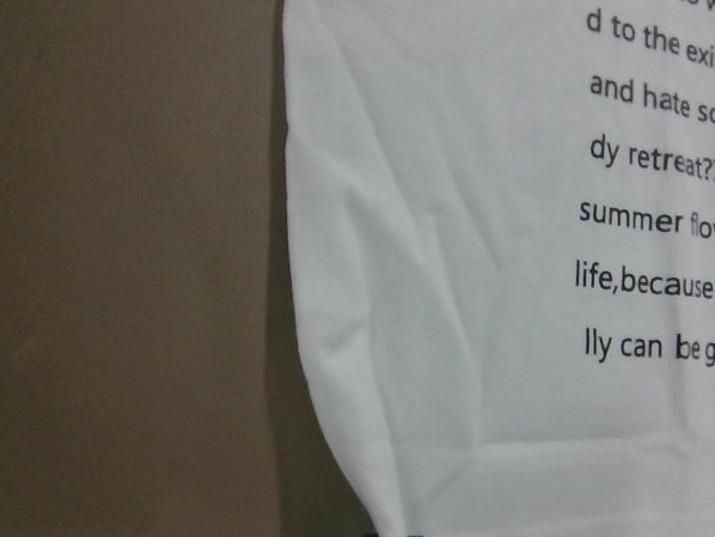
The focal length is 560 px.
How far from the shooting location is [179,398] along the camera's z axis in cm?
14.4

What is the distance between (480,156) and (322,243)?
0.06 meters

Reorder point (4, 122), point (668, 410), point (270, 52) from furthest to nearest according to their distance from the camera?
1. point (668, 410)
2. point (270, 52)
3. point (4, 122)

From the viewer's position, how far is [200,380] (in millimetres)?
146

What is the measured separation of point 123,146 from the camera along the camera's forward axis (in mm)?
142

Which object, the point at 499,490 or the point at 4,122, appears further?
the point at 499,490

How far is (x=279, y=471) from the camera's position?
15.3 cm

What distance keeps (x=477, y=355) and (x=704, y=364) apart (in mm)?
99

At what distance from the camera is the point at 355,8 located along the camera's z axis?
0.539 feet

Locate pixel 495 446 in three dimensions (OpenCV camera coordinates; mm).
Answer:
(43, 56, 175)

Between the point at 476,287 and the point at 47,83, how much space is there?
0.430 ft

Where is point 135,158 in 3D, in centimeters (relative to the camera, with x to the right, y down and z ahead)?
(-5.7, -2.8, 14.3)

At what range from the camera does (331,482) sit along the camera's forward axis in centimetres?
15.8

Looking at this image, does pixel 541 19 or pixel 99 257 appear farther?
pixel 541 19

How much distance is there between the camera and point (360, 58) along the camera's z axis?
6.46 inches

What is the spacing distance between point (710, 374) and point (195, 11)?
0.706ft

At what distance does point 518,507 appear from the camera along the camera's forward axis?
0.18 meters

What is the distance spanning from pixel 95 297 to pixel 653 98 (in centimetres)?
19.8

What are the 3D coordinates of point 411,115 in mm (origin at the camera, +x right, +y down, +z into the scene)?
(17, -47, 169)

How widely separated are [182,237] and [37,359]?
0.04 metres

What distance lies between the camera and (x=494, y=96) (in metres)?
0.18

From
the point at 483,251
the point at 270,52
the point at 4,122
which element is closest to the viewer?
the point at 4,122

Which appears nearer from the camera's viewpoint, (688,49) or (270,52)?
(270,52)
